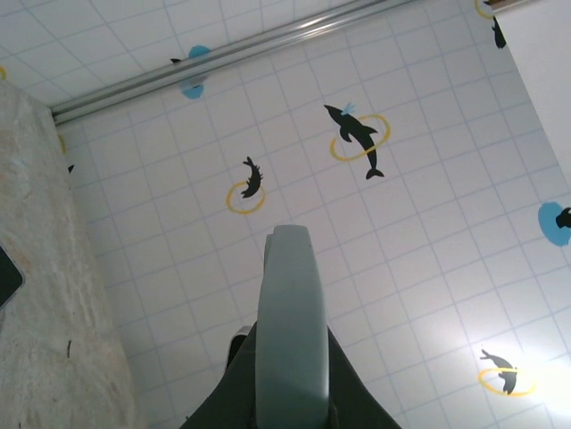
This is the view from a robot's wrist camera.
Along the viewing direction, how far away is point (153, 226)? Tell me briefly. Somewhere near 27.9 inches.
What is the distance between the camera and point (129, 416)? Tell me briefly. 22.0 inches.
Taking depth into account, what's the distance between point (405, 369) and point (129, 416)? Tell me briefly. Roughly 20.0 inches.
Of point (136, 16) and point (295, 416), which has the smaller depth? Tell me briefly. Point (295, 416), it seems.
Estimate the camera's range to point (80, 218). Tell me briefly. Approximately 24.7 inches.
